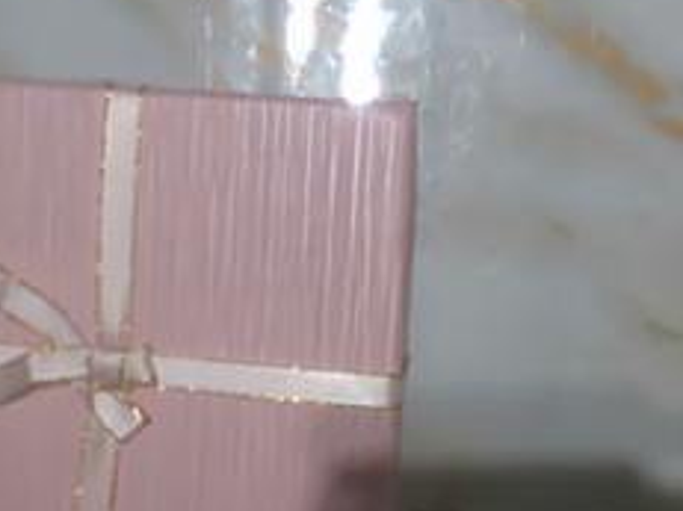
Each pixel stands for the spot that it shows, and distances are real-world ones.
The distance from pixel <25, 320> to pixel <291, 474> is 6 cm.
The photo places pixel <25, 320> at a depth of 27 cm.
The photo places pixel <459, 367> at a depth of 28 cm.
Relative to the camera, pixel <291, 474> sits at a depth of 27 cm.
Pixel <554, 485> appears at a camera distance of 28 cm.
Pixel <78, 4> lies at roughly 28 cm from the camera.
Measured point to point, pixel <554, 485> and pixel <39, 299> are 11 cm apart.
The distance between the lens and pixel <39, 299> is 27 cm.
